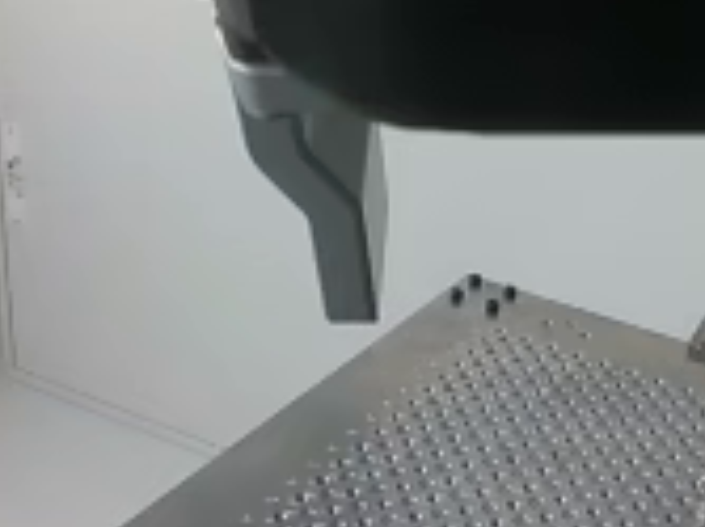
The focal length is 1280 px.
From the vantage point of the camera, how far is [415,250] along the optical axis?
159.6 cm

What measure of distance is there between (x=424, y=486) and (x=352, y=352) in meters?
0.98

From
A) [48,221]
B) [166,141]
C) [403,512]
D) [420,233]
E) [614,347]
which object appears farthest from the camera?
[48,221]

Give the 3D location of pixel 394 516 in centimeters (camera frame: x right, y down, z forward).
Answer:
(2.3, 13.7, 70.1)

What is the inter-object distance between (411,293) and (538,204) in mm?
238

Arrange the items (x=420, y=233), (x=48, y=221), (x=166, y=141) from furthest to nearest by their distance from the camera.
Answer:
1. (x=48, y=221)
2. (x=166, y=141)
3. (x=420, y=233)

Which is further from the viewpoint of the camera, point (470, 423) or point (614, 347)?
point (614, 347)

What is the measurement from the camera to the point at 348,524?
692mm

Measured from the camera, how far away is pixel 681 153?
4.380 feet

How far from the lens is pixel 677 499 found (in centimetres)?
72.2

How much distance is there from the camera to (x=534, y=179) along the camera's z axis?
1454mm

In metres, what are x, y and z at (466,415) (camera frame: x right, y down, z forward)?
(0.070, 0.094, 0.795)

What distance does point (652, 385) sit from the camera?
0.84 metres

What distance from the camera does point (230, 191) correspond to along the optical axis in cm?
172.2

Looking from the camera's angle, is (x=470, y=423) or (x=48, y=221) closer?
(x=470, y=423)

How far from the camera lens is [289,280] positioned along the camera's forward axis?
172.4cm

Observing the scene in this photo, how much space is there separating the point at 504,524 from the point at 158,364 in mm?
1279

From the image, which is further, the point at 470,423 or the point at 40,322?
the point at 40,322

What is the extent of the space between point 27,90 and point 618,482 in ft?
4.36

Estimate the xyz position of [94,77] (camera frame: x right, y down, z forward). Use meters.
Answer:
(-0.343, -0.251, 1.779)

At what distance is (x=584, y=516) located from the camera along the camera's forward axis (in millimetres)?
706

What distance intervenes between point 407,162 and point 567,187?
0.21 metres

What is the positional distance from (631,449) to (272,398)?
1.09 metres
